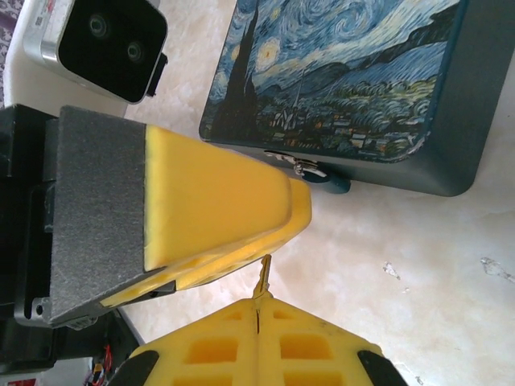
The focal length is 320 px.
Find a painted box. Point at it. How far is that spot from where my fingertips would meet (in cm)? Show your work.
Where the fingertips would meet: pixel (259, 315), depth ~ 9.3 cm
Painted box: pixel (338, 80), depth ~ 15.4 cm
Forward = object depth - fingertip depth = 15.4 - 9.3 = 6.1 cm
Right of the fingertips ~ 3.9 cm
Down from the fingertips ~ -9.2 cm
Distance = sqrt(forward**2 + right**2 + down**2) = sqrt(6.1**2 + 3.9**2 + (-9.2)**2) = 11.7 cm
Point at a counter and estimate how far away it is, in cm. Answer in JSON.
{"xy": [434, 241], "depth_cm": 17.5}
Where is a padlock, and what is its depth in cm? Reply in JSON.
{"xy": [328, 182], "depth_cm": 20.7}
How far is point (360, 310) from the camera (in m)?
0.197
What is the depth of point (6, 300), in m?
0.095
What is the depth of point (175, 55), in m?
0.526
